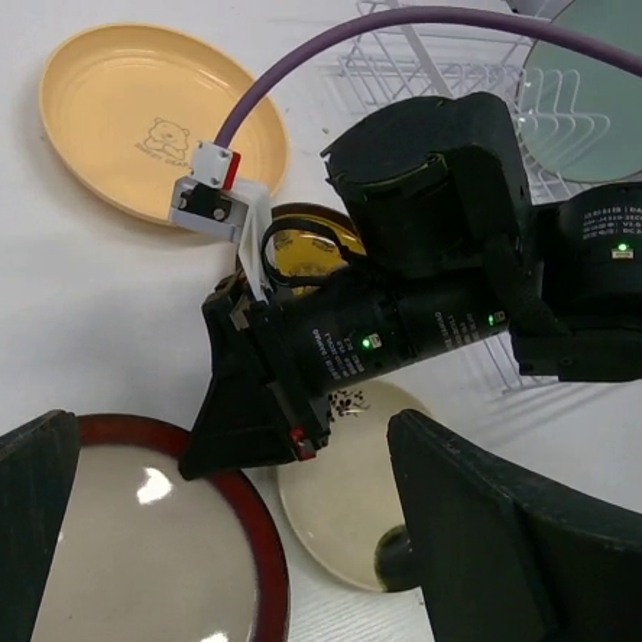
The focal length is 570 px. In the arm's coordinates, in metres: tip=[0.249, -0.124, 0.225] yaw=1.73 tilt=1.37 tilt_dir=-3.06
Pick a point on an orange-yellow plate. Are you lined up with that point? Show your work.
Orange-yellow plate: pixel (130, 93)
Spot straight below the gripper: (118, 538)
Offset right in the picture ~ -0.030 m (measured parallel to the ground, though from here the point appears right of the landing spot)
Offset up in the picture ~ 0.349 m
Picture right, in the arm's axes = (cos(yaw), sin(yaw)) = (cos(1.73), sin(1.73)) = (-0.159, 0.987)
Picture up, in the arm's axes = (-sin(yaw), cos(yaw)) = (-0.987, -0.159)
Move = offset right * picture right + offset up * picture up = -0.030 * (-0.159, 0.987) + 0.349 * (-0.987, -0.159) = (-0.340, -0.085) m
Target = tip + move = (0.249, -0.124) + (-0.340, -0.085) = (-0.091, -0.209) m
Length of the move = sqrt((-0.340)**2 + (-0.085)**2) = 0.350 m
Lined up (within 0.02 m)? 0.350 >= 0.02, so no
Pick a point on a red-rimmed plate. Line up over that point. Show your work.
Red-rimmed plate: pixel (167, 599)
Spot straight below the gripper: (118, 538)
Offset right in the picture ~ 0.031 m
Offset up in the picture ~ -0.032 m
Picture right, in the arm's axes = (cos(yaw), sin(yaw)) = (cos(1.73), sin(1.73)) = (-0.159, 0.987)
Picture up, in the arm's axes = (-sin(yaw), cos(yaw)) = (-0.987, -0.159)
Move = offset right * picture right + offset up * picture up = 0.031 * (-0.159, 0.987) + (-0.032) * (-0.987, -0.159) = (0.027, 0.036) m
Target = tip + move = (0.249, -0.124) + (0.027, 0.036) = (0.276, -0.088) m
Length of the move = sqrt(0.027**2 + 0.036**2) = 0.045 m
Lined up before the move (within 0.02 m)? 0.045 >= 0.02, so no
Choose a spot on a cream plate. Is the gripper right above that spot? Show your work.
Cream plate: pixel (340, 498)
Spot straight below the gripper: (118, 538)
Offset right in the picture ~ 0.148 m
Offset up in the picture ~ 0.035 m
Picture right, in the arm's axes = (cos(yaw), sin(yaw)) = (cos(1.73), sin(1.73)) = (-0.159, 0.987)
Picture up, in the arm's axes = (-sin(yaw), cos(yaw)) = (-0.987, -0.159)
Move = offset right * picture right + offset up * picture up = 0.148 * (-0.159, 0.987) + 0.035 * (-0.987, -0.159) = (-0.058, 0.141) m
Target = tip + move = (0.249, -0.124) + (-0.058, 0.141) = (0.191, 0.017) m
Length of the move = sqrt((-0.058)**2 + 0.141**2) = 0.152 m
Lined up (within 0.02 m)? 0.152 >= 0.02, so no
